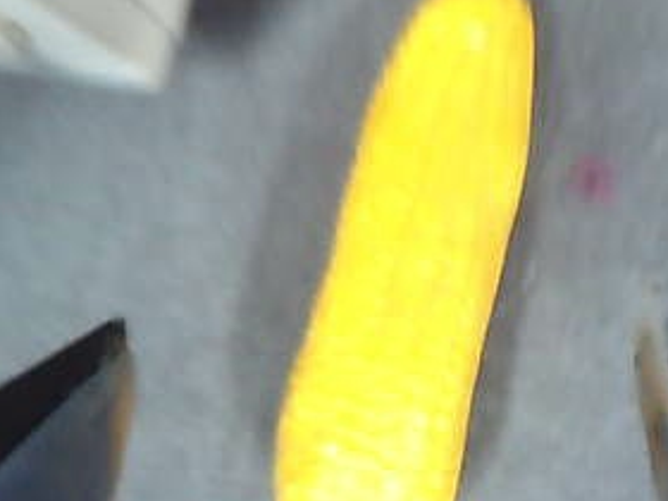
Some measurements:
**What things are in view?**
There is an ear of corn on a grey surface, part of a whitish object at the top left, a small pink spot, and gripper fingertips at the left and right edges.

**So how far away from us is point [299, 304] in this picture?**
10.4 in

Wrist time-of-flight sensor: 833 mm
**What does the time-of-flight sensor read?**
833 mm

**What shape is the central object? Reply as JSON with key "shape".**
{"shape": "long and rounded, tapering at the top"}

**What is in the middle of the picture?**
It looks like a yellow ear of corn.

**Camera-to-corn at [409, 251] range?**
8.9 in

